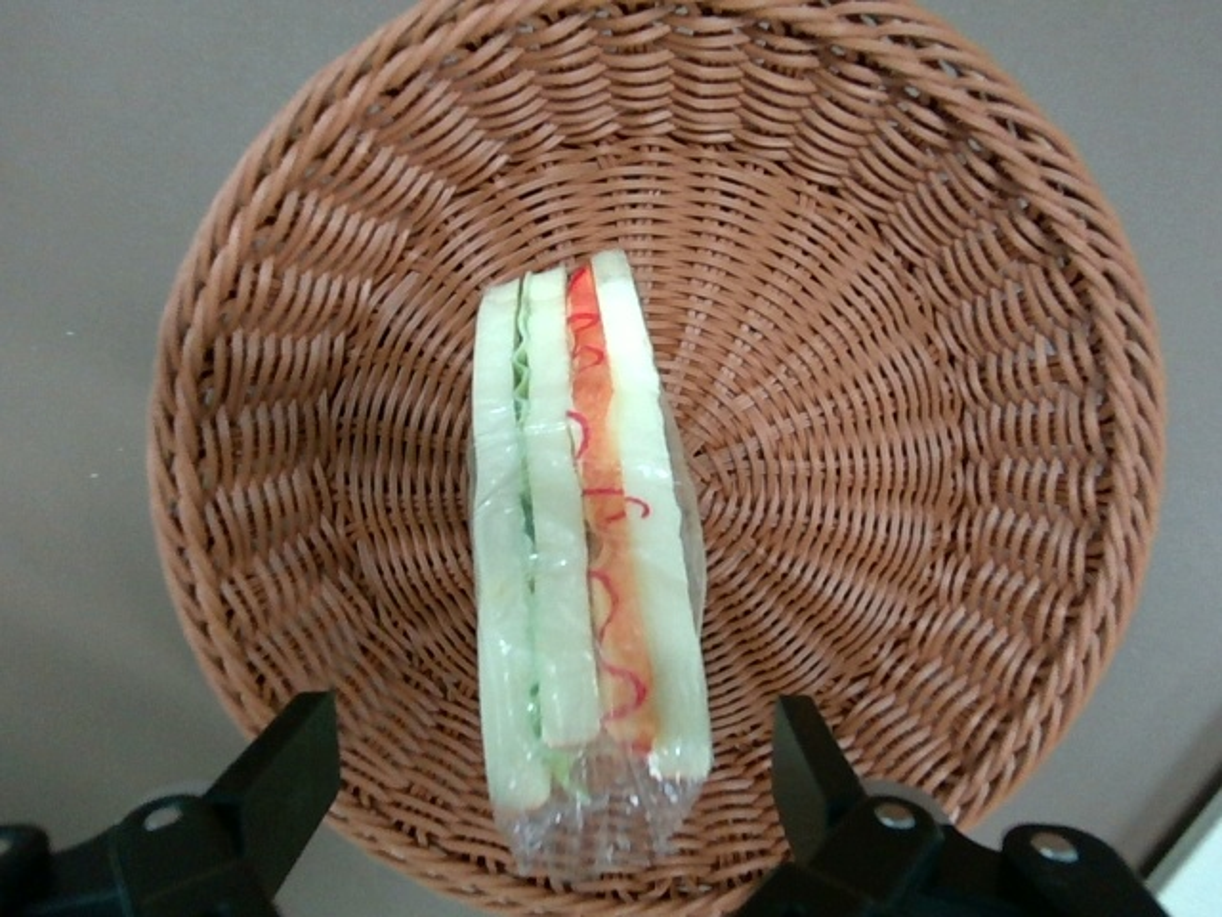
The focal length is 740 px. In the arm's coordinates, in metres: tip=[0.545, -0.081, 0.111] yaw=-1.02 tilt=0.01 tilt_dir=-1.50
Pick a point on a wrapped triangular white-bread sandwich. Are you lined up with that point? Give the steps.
Wrapped triangular white-bread sandwich: at (577, 554)
Going straight down, the gripper lands at: (561, 705)
Offset right in the image ~ 0.005 m
Offset up in the image ~ 0.032 m
Image right, in the arm's axes = (cos(yaw), sin(yaw)) = (cos(-1.02), sin(-1.02)) = (0.523, -0.852)
Image up, in the arm's axes = (-sin(yaw), cos(yaw)) = (0.852, 0.523)
Move = offset right * image right + offset up * image up = 0.005 * (0.523, -0.852) + 0.032 * (0.852, 0.523) = (0.030, 0.012) m
New position = tip + move = (0.545, -0.081) + (0.030, 0.012) = (0.575, -0.069) m
Distance to move = sqrt(0.030**2 + 0.012**2) = 0.032 m
Lined up (within 0.02 m)? 0.032 >= 0.02, so no
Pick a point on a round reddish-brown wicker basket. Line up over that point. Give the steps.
Round reddish-brown wicker basket: at (917, 383)
Going straight down, the gripper lands at: (561, 705)
Offset right in the image ~ 0.116 m
Offset up in the image ~ 0.063 m
Image right, in the arm's axes = (cos(yaw), sin(yaw)) = (cos(-1.02), sin(-1.02)) = (0.523, -0.852)
Image up, in the arm's axes = (-sin(yaw), cos(yaw)) = (0.852, 0.523)
Move = offset right * image right + offset up * image up = 0.116 * (0.523, -0.852) + 0.063 * (0.852, 0.523) = (0.114, -0.066) m
New position = tip + move = (0.545, -0.081) + (0.114, -0.066) = (0.659, -0.147) m
Distance to move = sqrt(0.114**2 + (-0.066)**2) = 0.132 m
Lined up before moving (within 0.02 m)? 0.132 >= 0.02, so no
